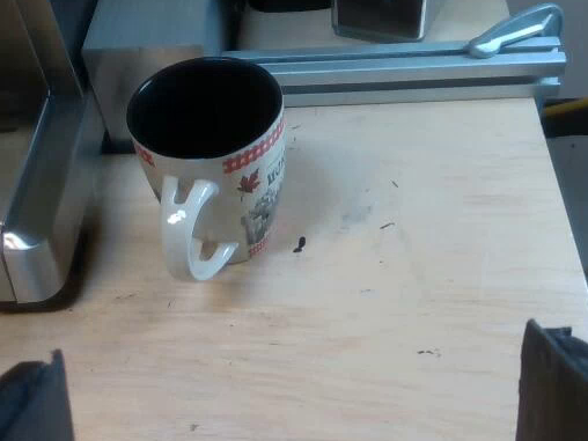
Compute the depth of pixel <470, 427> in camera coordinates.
I'd estimate 34.9 centimeters.

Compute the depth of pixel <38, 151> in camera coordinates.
I'd estimate 42.6 centimeters.

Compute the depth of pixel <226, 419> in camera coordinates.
I'd estimate 35.9 centimeters.

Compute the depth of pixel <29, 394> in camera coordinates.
I'd estimate 9.0 centimeters.

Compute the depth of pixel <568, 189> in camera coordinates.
I'd estimate 159.2 centimeters.

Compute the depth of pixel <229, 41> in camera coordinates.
I'd estimate 55.3 centimeters.

